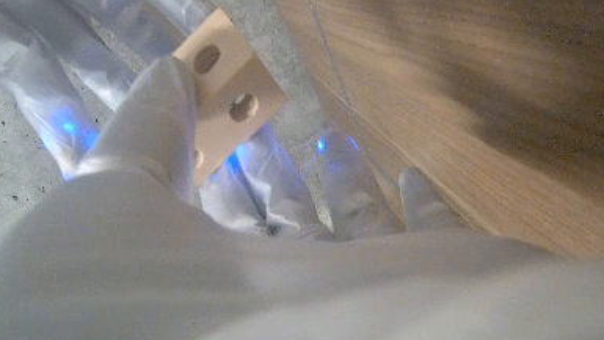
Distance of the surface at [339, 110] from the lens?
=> Approximately 57.6 centimeters.
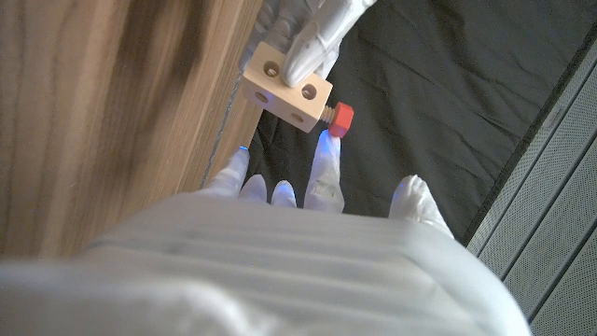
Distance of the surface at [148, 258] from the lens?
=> Approximately 6.1 centimeters.
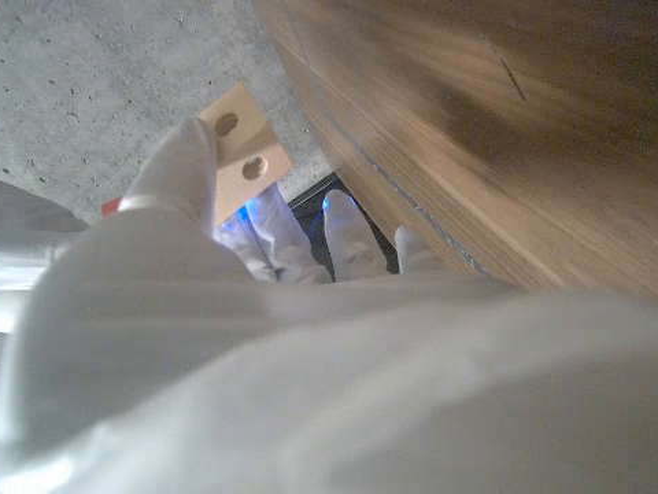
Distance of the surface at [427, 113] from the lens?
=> Approximately 23.9 centimeters.
